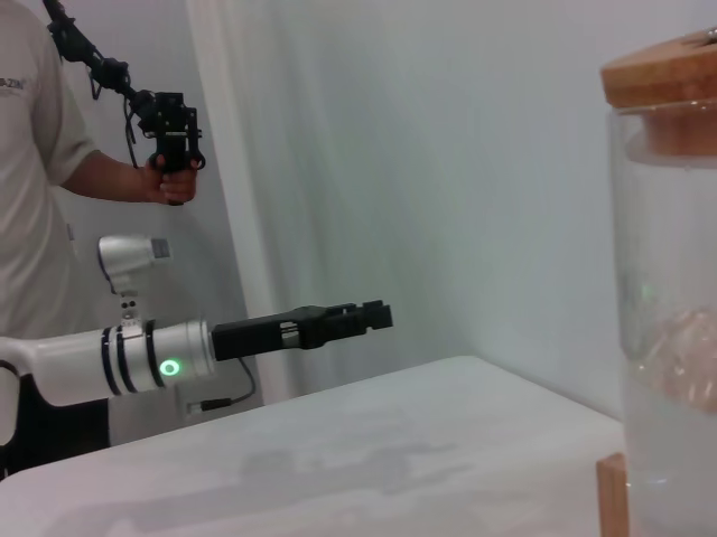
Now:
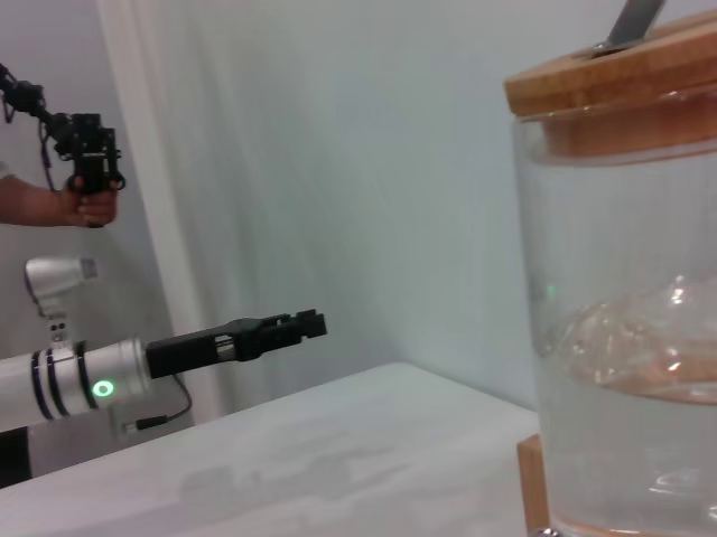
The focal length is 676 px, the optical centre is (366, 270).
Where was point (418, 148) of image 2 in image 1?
[499, 137]
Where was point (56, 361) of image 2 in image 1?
[125, 339]
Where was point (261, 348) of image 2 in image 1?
[325, 337]
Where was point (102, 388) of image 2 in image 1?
[169, 367]
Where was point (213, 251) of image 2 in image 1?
[286, 233]
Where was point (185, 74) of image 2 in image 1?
[268, 56]
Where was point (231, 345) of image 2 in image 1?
[296, 332]
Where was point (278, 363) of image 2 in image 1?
[344, 349]
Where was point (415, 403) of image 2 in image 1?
[481, 401]
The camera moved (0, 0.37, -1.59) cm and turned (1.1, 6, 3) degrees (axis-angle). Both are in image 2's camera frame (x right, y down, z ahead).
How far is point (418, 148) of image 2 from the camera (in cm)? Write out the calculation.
In image 1: (499, 137)
Lens distortion: small
Corrected for the turn = (499, 137) rotated by (-1.1, -6, -3) degrees = (420, 147)
Disparity in x = 420 - 418 = 2 px, too small to triangulate
Depth: about 79.3 cm
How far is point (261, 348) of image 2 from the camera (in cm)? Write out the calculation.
In image 1: (325, 337)
Lens distortion: small
Corrected for the turn = (325, 337) rotated by (-1.1, -6, -3) degrees = (257, 355)
Disparity in y = 355 - 348 = 7 px, too small to triangulate
Depth: about 48.4 cm
